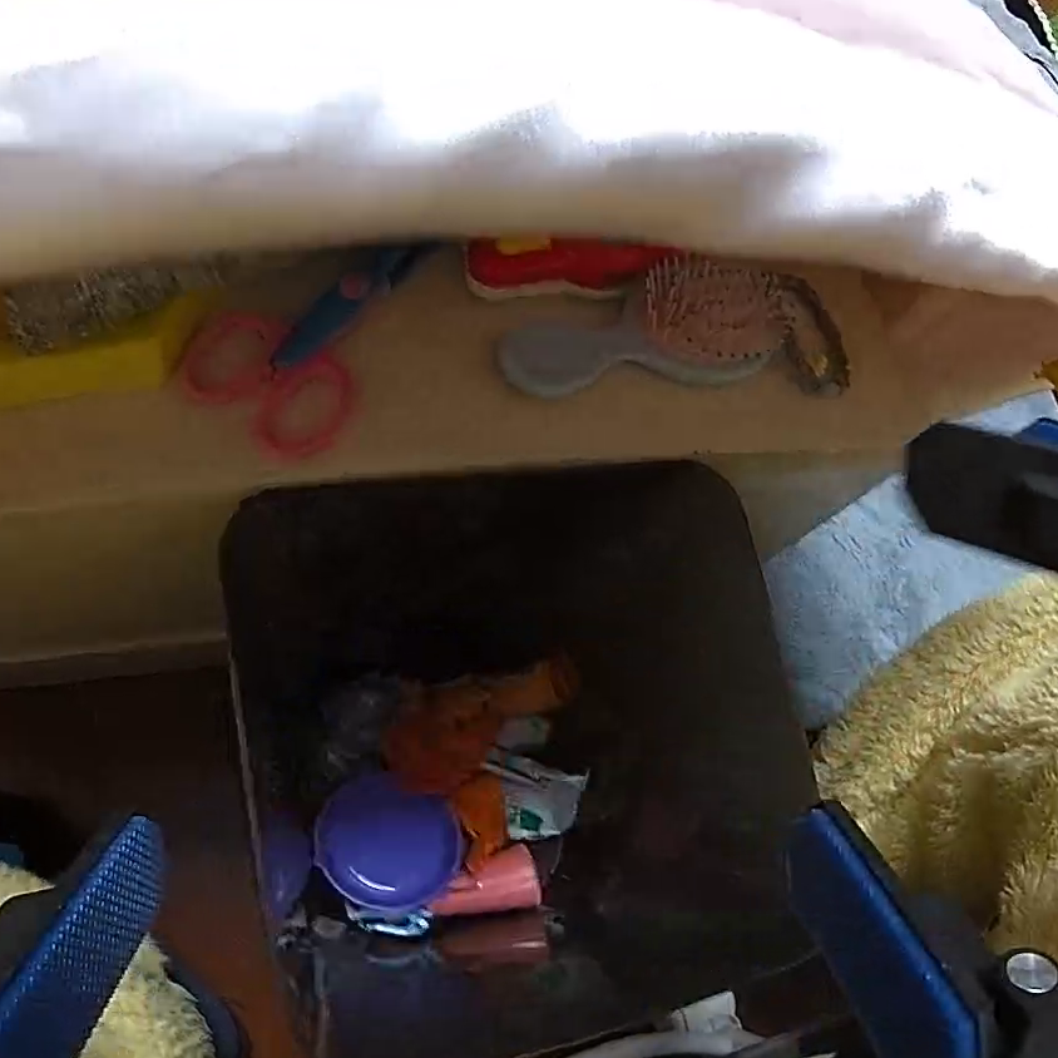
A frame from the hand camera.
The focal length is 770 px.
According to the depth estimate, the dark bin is 36cm from the camera.
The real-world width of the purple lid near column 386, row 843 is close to 8cm.
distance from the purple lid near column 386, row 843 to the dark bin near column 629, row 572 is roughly 19cm
